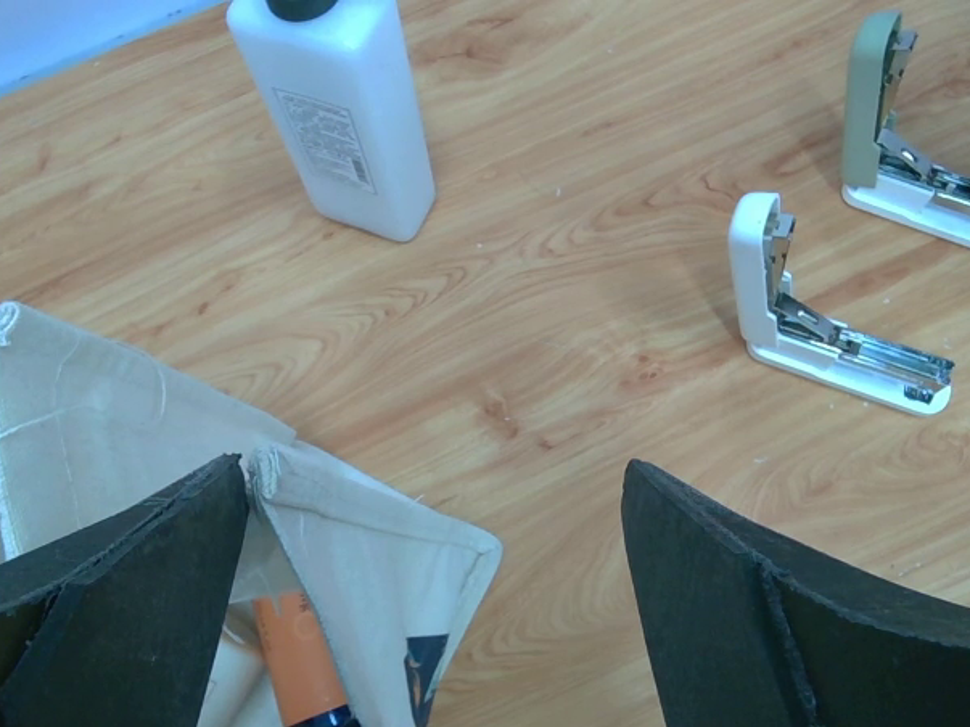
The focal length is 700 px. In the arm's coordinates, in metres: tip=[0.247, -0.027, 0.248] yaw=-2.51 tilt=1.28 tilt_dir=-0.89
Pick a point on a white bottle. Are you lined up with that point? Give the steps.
White bottle: at (324, 47)
Where the gripper would land if lowered straight down: (502, 594)
Error right in the picture ≈ -0.065 m
Error up in the picture ≈ 0.223 m
Picture right, in the arm's axes = (cos(yaw), sin(yaw)) = (cos(-2.51), sin(-2.51)) = (-0.807, -0.590)
Picture up, in the arm's axes = (-sin(yaw), cos(yaw)) = (0.590, -0.807)
Move = error right × picture right + error up × picture up = -0.065 × (-0.807, -0.590) + 0.223 × (0.590, -0.807) = (0.184, -0.142) m
New position = tip + move = (0.247, -0.027) + (0.184, -0.142) = (0.431, -0.169) m
Distance to move = √(0.184² + (-0.142)²) = 0.232 m
Lined up (within 0.02 m)? 0.232 ≥ 0.02, so no
